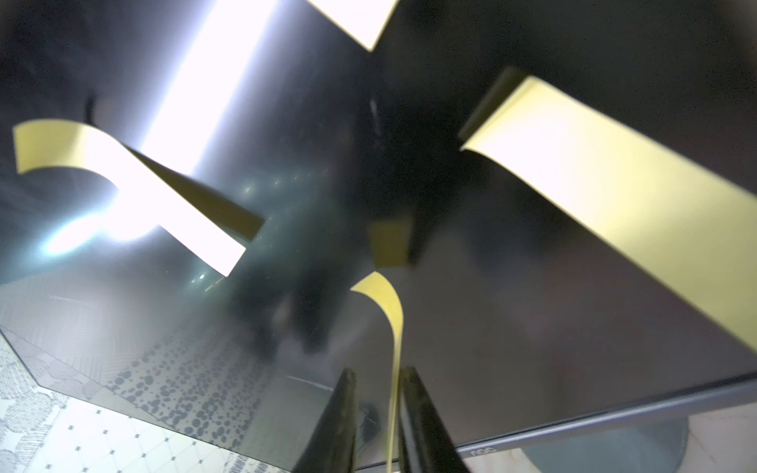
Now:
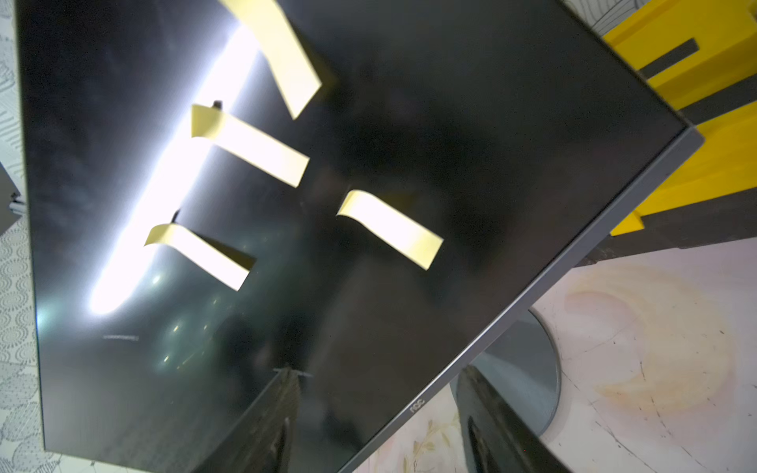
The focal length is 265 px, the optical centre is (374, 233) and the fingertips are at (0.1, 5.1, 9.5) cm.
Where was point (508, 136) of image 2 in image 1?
out of view
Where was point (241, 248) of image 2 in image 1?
[233, 195]
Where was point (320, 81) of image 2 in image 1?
out of view
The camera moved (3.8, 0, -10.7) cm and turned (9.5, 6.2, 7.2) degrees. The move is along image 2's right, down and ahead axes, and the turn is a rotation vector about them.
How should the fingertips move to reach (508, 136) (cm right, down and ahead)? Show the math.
Match in image 1: out of view, so can't triangulate
Depth by eye ≈ 16.4 cm
Right of the camera ≈ 8.3 cm
Down from the camera ≈ -5.6 cm
From the fingertips = (right, down, depth) − fingertips = (8.3, -5.6, 16.4) − (0.1, 5.1, 9.5) = (8.2, -10.7, 6.9) cm
Between the fingers? no
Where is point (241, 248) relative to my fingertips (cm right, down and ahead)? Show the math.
Match in image 1: (233, 195)
Lens distortion: small
With the camera's turn undone = (233, 195) rotated by (-9.5, -6.2, -7.2) degrees = (193, 259)
Shift in x = 193 − 241 = -48 px
Pixels from centre = 193 − 374 = -181 px
Depth = (focal length × move right − pixels from centre × move ahead) / shift = (265 × 3.8 − (-181) × (-10.7)) / (-48) = (1007 − 1936.7) / (-48) = -929.7 / (-48) = 19.4 cm
Right of the camera = (x − centre x) × depth / focal length = (241 − 374) × 19.4 / 265 = -9.7 cm
Down from the camera = (y − centre y) × depth / focal length = (248 − 233) × 19.4 / 265 = 1.1 cm
From the fingertips = (right, down, depth) − fingertips = (-9.7, 1.1, 19.4) − (0.1, 5.1, 9.5) = (-9.8, -4.0, 9.9) cm
Between the fingers? no
